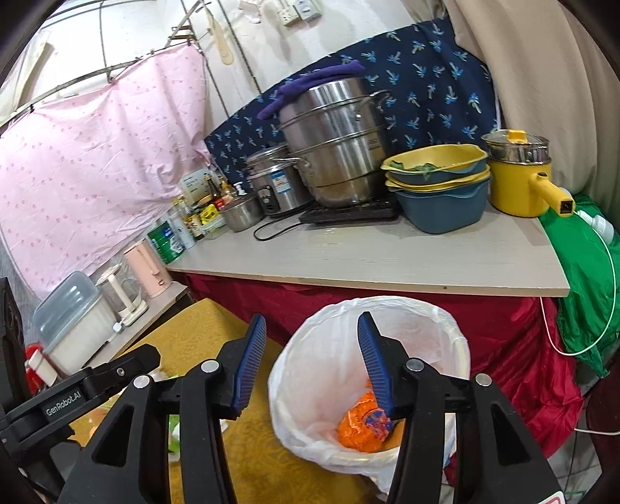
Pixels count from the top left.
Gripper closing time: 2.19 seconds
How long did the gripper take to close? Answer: The gripper took 2.19 seconds to close.
Tell me which of point 341,346 and the rice cooker at 275,186 sits nearer to the lens. Reply in plain English. Answer: Point 341,346 sits closer.
What's the distance from my viewpoint to the tall steel steamer pot at 333,147 in m? Reply in plain English. Answer: Somewhere near 0.511 meters.
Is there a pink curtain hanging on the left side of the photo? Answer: Yes, a pink curtain hangs on the left.
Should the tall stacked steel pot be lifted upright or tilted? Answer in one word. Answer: Upright
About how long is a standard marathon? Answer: About 42.2 kilometres
Pick the nearer of the white-lined trash bin at 426,318 and point 376,288. Reply in plain English. Answer: The white-lined trash bin at 426,318, it seems.
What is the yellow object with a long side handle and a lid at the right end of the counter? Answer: It is a yellow cooking pot with a lid.
